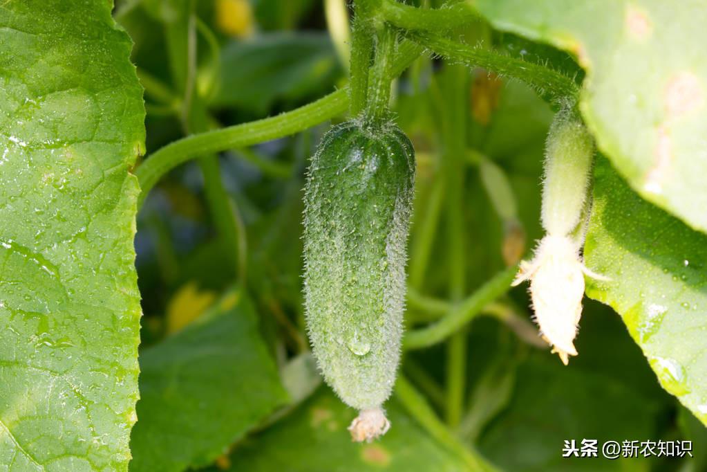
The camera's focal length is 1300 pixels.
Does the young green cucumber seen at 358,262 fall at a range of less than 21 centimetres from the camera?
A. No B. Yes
A
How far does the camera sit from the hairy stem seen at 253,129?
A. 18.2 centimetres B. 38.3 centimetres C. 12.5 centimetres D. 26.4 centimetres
B
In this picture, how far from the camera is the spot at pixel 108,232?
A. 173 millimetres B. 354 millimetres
B
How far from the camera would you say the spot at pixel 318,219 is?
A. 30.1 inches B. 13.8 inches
B
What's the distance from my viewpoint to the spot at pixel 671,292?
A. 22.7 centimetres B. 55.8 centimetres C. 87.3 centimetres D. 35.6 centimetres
D
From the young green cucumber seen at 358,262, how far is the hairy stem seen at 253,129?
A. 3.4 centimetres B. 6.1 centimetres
B
